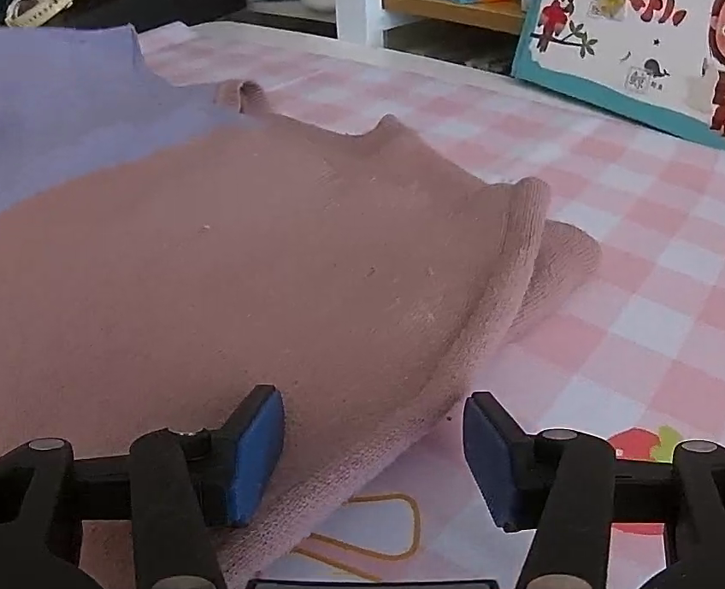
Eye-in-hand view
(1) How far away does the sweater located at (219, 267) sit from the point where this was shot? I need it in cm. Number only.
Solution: 19.6
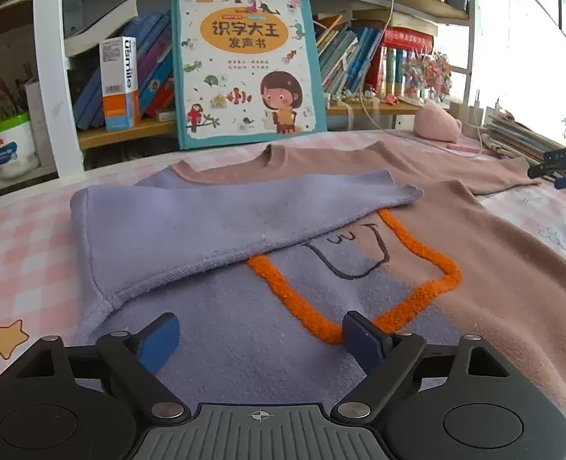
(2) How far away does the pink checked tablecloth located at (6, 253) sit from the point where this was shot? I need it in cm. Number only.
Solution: 21.7
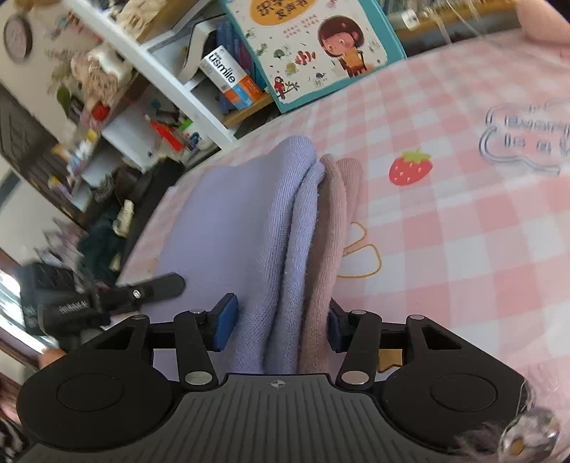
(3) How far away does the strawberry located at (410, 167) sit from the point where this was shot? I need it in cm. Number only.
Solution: 18.8
